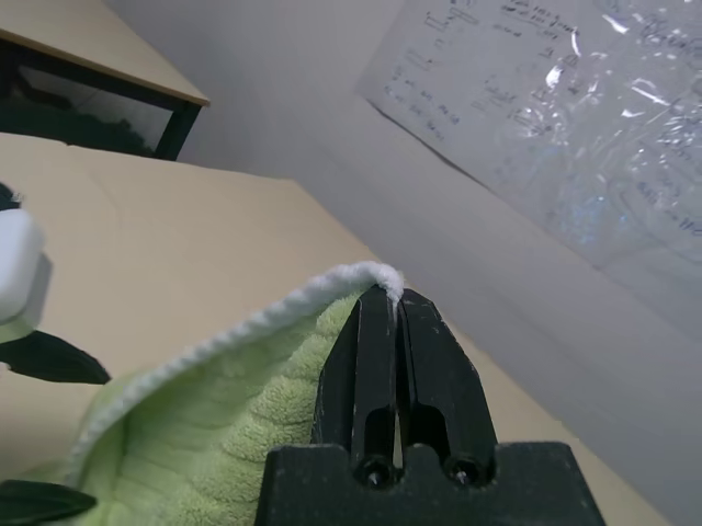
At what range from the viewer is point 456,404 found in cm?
8.2

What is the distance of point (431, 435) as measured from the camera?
0.08m

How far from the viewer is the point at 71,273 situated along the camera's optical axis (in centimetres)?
48.8

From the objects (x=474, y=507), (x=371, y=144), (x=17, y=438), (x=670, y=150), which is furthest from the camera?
(x=371, y=144)

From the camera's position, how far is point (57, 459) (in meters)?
0.32

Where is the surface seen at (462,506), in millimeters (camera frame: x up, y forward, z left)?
(-34, 61, -17)

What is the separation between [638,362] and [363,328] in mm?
1186

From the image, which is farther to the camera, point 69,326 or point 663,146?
point 663,146

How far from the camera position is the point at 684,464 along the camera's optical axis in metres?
1.01

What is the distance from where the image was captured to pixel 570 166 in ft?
3.55

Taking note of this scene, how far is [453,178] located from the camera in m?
1.25

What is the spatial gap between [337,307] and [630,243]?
44.16 inches

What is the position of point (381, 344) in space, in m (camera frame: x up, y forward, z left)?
(-0.018, 0.098, -0.008)

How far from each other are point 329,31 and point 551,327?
1185 mm

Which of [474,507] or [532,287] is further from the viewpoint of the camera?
[532,287]

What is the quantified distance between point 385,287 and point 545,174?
1138mm

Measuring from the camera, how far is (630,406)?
105.1 cm

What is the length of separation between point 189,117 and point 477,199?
1197 millimetres

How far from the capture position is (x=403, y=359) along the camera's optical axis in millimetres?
96

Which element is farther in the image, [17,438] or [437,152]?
[437,152]

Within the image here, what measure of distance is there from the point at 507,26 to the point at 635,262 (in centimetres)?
69.4

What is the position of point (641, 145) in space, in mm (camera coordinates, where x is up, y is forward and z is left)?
(282, 1005, -695)

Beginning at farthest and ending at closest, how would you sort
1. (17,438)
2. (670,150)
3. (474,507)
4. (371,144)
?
1. (371,144)
2. (670,150)
3. (17,438)
4. (474,507)
